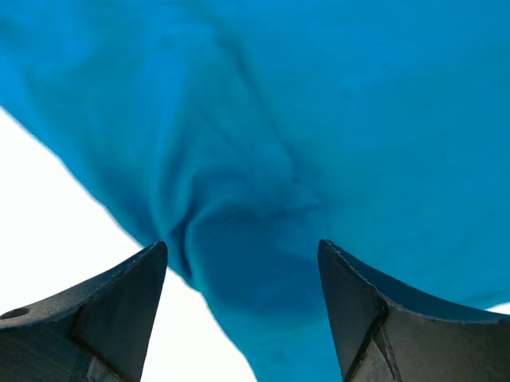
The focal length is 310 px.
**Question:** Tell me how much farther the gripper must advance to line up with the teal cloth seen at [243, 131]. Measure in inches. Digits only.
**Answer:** 3.0

